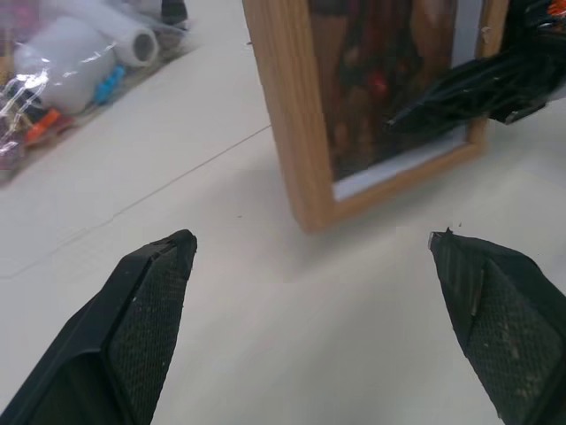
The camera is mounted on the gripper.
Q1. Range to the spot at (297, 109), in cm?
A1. About 14.5 cm.

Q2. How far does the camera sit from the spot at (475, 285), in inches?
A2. About 3.1 in.

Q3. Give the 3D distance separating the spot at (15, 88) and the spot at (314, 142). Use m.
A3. About 0.371 m.

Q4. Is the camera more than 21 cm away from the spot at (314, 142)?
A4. No.

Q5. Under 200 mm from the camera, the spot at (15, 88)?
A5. No.

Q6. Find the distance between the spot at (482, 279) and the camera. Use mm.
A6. About 75 mm.

